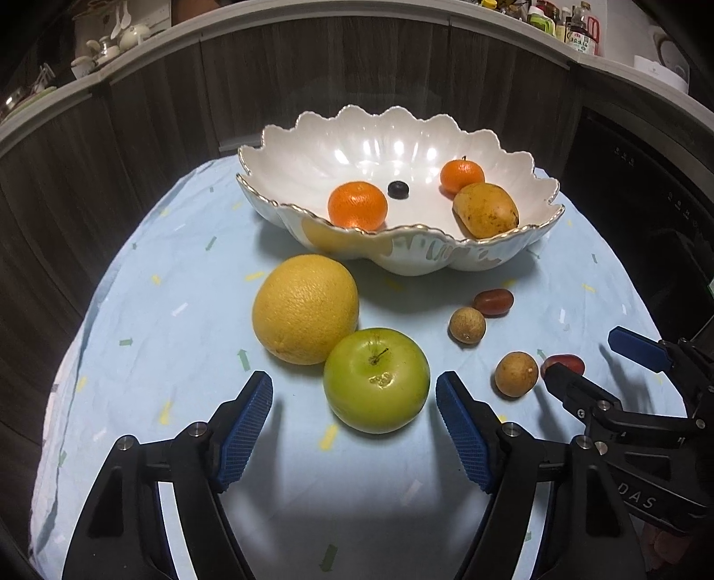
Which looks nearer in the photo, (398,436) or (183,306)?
(398,436)

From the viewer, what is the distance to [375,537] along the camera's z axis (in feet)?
0.299

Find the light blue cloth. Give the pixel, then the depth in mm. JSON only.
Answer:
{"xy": [179, 277], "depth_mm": 188}

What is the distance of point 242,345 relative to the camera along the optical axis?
155 mm

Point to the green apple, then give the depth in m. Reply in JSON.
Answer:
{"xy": [376, 379], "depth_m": 0.104}

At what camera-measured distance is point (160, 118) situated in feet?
1.596

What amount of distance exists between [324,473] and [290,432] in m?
0.027

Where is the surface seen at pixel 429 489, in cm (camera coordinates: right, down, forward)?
(3.6, 8.8, 10.6)

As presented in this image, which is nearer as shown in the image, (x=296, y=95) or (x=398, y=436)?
(x=398, y=436)

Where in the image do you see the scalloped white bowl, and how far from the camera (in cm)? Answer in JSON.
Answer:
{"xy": [402, 259], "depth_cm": 14.1}

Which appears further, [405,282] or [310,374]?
[405,282]

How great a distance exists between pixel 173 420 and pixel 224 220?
0.610 ft

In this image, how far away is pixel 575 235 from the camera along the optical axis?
23.3 centimetres

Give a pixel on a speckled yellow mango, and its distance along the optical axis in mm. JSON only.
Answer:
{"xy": [485, 210], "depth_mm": 188}

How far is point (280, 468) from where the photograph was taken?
0.112 m

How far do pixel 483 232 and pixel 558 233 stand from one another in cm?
13.4

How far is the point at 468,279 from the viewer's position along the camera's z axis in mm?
192

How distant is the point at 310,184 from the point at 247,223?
7.6 cm

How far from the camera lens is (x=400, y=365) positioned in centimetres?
10.7

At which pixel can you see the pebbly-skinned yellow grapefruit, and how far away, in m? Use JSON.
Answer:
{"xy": [306, 308], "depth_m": 0.119}

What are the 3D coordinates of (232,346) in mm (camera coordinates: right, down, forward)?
(-74, 26, 154)

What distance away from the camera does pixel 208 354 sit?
14.9 centimetres
